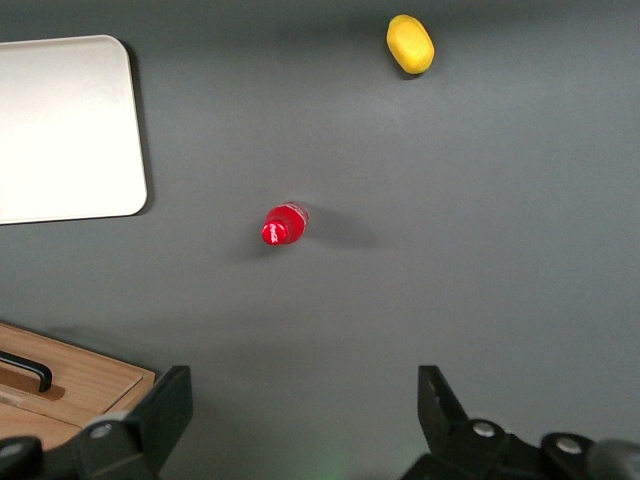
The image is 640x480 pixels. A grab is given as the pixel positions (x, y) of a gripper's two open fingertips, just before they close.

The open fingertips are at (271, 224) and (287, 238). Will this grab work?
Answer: No

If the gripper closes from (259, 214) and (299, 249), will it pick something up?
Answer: Yes

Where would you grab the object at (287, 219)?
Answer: [[267, 210], [299, 244]]

